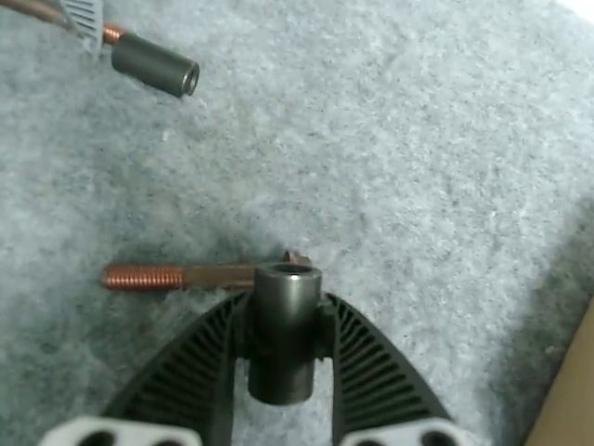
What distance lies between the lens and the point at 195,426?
78mm

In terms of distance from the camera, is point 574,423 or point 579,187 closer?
point 574,423

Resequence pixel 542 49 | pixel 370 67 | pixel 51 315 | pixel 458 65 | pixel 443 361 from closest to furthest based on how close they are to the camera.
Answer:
pixel 51 315 → pixel 443 361 → pixel 370 67 → pixel 458 65 → pixel 542 49

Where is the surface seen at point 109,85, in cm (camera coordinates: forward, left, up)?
(18.4, 8.6, 6.0)

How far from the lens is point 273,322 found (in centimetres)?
11.4

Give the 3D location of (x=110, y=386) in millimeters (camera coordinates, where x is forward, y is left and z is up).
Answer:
(134, 62, -52)

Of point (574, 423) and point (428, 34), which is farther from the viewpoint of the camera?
point (428, 34)

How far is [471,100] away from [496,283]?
4.54 inches

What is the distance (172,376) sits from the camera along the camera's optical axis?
0.087m

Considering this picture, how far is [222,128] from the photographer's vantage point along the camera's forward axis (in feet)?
0.624

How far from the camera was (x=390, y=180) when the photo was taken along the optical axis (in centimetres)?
20.3

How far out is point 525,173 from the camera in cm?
23.3

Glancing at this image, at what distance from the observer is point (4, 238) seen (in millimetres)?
144

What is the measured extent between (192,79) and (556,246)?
196 millimetres

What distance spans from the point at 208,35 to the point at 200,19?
1.2 centimetres

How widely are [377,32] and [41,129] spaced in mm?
189

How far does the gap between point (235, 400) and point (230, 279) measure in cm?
4.1

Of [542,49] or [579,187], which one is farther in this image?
[542,49]

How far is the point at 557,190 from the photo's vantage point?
233mm

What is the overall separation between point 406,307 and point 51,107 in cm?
16.7

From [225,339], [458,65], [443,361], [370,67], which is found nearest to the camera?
[225,339]

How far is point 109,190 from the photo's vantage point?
6.38 inches

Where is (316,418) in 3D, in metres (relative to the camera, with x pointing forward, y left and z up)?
(0.147, -0.003, -0.068)
